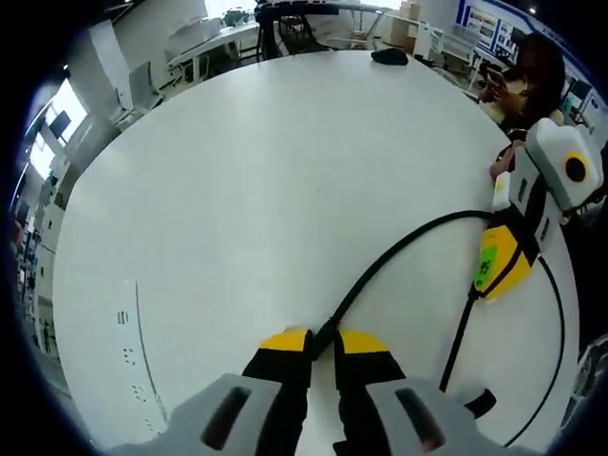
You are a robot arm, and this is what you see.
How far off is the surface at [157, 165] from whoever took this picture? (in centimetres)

Close to 19.2 centimetres.

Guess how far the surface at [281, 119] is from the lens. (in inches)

That's 7.9 inches.

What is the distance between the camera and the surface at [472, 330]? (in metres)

Around 0.110 metres.

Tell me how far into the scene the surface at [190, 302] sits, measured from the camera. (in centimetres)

12.7 centimetres or so.

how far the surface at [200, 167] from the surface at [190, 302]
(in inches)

About 5.5 inches apart.

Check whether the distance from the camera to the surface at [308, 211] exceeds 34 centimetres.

no

